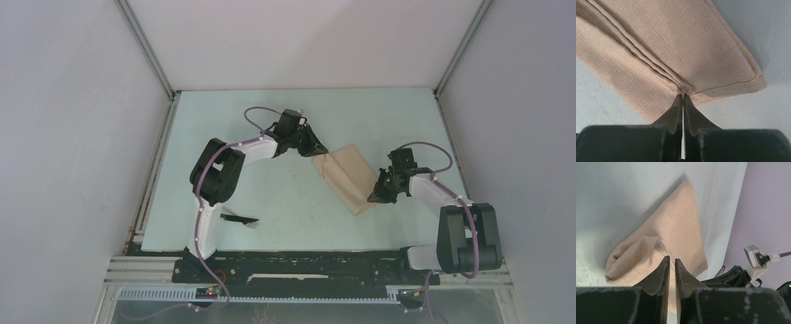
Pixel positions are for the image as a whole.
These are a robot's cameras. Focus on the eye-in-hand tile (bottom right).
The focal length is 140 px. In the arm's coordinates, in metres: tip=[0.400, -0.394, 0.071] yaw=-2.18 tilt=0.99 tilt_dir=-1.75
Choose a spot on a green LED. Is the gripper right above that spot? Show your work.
Green LED: pixel (789, 286)
Where the gripper would land: (652, 252)
Gap right in the picture ≈ 0.186 m
Gap up in the picture ≈ -0.113 m
Picture right, in the arm's axes = (cos(yaw), sin(yaw)) = (cos(-2.18), sin(-2.18)) = (-0.572, -0.820)
Picture up, in the arm's axes = (-sin(yaw), cos(yaw)) = (0.820, -0.572)
Move = gap right * picture right + gap up * picture up = 0.186 * (-0.572, -0.820) + (-0.113) * (0.820, -0.572) = (-0.199, -0.088) m
Goal = tip + move = (0.400, -0.394) + (-0.199, -0.088) = (0.201, -0.482) m
Length of the move = sqrt((-0.199)^2 + (-0.088)^2) = 0.218 m
Lined up (within 0.02 m)? 0.218 >= 0.02, so no
